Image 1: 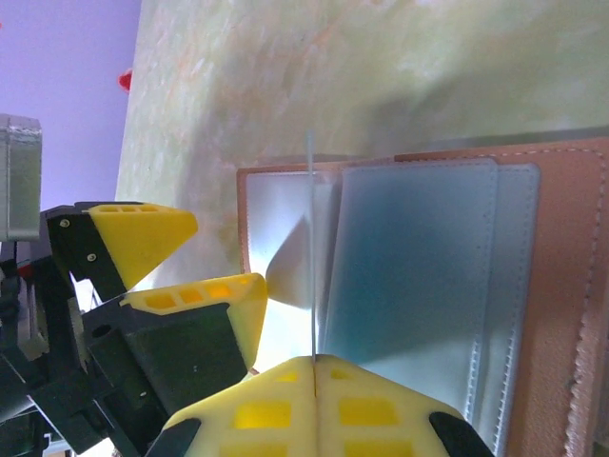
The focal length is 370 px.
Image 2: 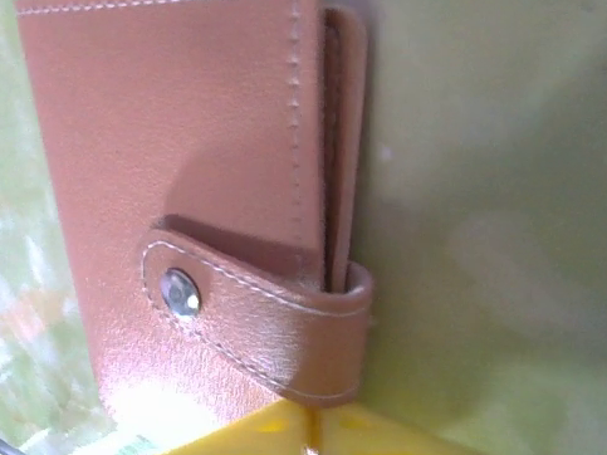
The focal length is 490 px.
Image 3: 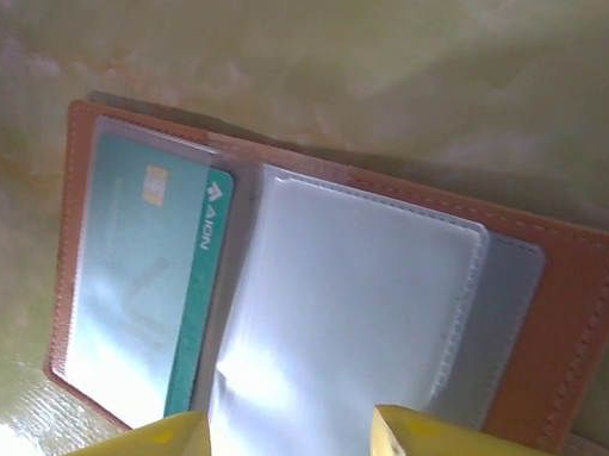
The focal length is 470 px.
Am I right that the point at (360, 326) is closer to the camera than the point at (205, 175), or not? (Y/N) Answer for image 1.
Y
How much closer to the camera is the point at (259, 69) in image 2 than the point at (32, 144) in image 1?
2.1 inches
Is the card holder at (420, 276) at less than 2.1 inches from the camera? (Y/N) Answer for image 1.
N
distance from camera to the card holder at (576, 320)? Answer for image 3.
around 3.8 inches
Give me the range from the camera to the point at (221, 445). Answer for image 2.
around 2.8 inches
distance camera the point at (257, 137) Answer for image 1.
around 8.3 inches
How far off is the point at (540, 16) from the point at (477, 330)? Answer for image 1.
around 3.3 inches
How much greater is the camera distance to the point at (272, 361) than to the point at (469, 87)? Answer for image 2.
around 0.8 inches
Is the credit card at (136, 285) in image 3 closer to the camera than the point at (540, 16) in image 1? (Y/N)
N
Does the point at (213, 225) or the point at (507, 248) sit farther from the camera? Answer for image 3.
the point at (213, 225)
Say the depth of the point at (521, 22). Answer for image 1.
around 3.9 inches
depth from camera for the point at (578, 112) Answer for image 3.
around 3.7 inches
